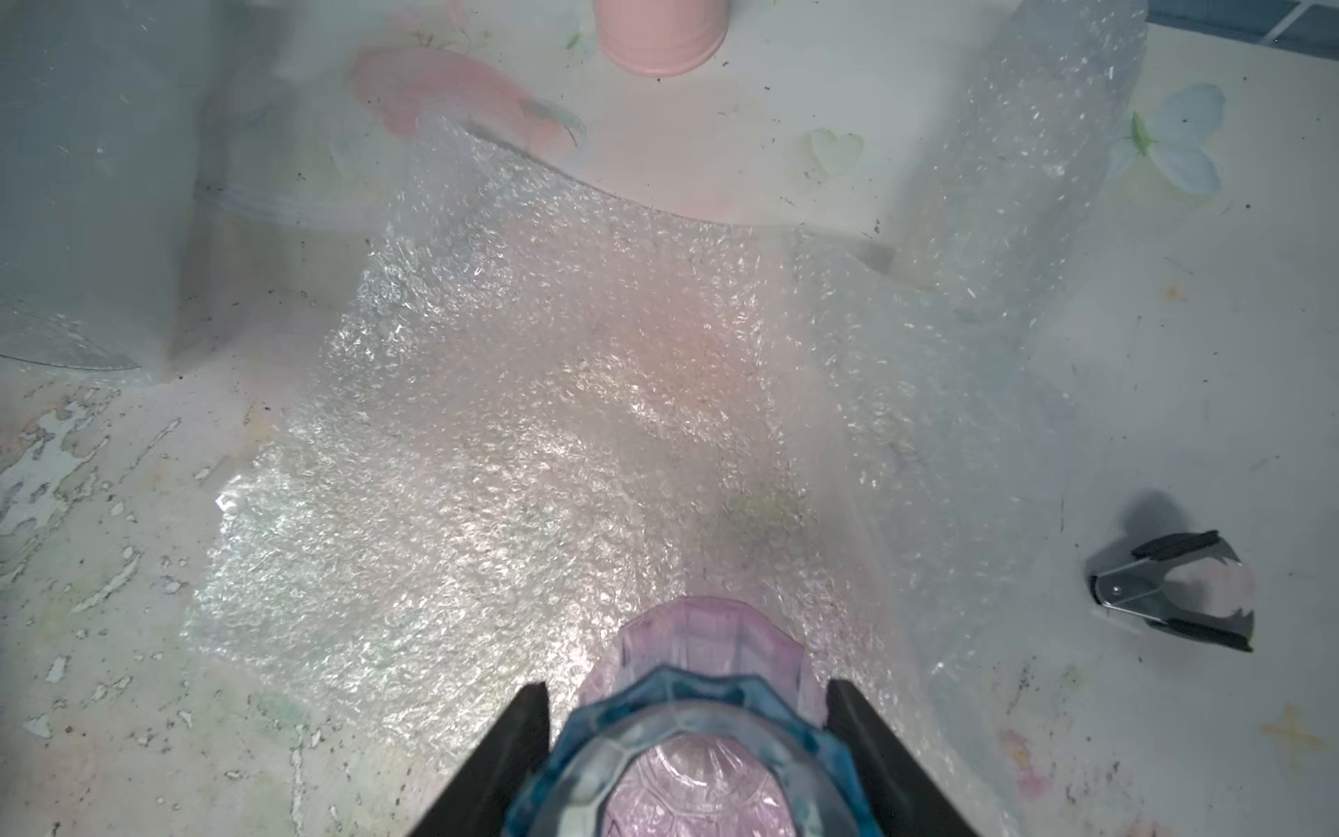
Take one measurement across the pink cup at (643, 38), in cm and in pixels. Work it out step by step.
Real size ≈ 8.5 cm
Opposite edges: (598, 38), (724, 38)
Size in the image = 724 − 598 = 126 px
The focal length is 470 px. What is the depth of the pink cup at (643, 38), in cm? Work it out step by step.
Depth = focal length × real size ÷ size in the image = 470 × 8.5 ÷ 126 = 31.7 cm
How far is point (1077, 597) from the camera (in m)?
0.23
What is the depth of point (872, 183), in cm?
29.9
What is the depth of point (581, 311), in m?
0.28
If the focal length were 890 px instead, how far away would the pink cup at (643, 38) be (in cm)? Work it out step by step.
Depth = focal length × real size ÷ size in the image = 890 × 8.5 ÷ 126 = 60.0 cm
